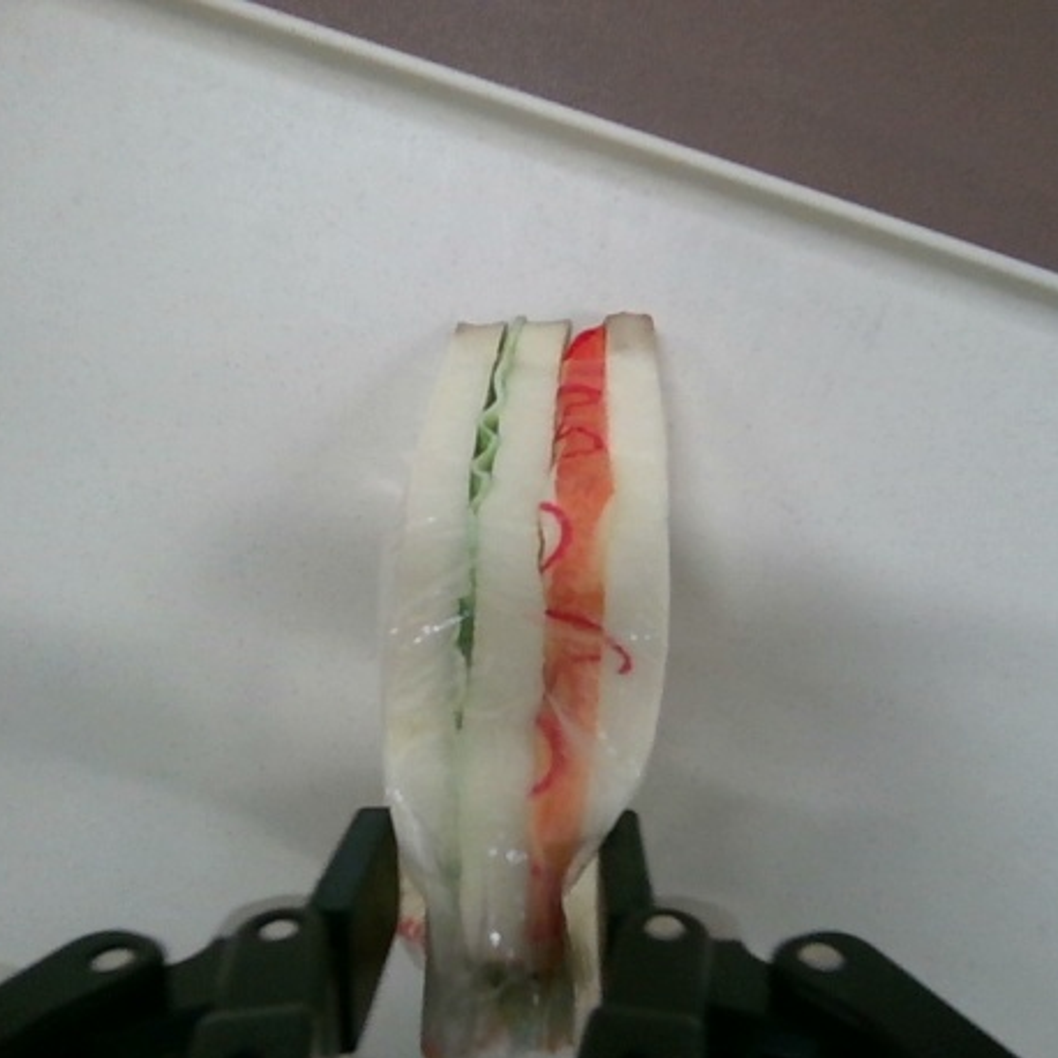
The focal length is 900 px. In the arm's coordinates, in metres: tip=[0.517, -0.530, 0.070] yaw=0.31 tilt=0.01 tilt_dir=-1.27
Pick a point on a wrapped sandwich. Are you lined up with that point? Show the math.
Wrapped sandwich: at (527, 740)
Where the gripper would land: (501, 853)
Offset right in the picture ≈ 0.006 m
Offset up in the picture ≈ 0.026 m
Picture right, in the arm's axes = (cos(yaw), sin(yaw)) = (cos(0.31), sin(0.31)) = (0.952, 0.305)
Picture up, in the arm's axes = (-sin(yaw), cos(yaw)) = (-0.305, 0.952)
Move = offset right × picture right + offset up × picture up = 0.006 × (0.952, 0.305) + 0.026 × (-0.305, 0.952) = (-0.002, 0.027) m
New position = tip + move = (0.517, -0.530) + (-0.002, 0.027) = (0.515, -0.503) m
Distance to move = √((-0.002)² + 0.027²) = 0.027 m
Lined up (within 0.02 m)? 0.027 ≥ 0.02, so no
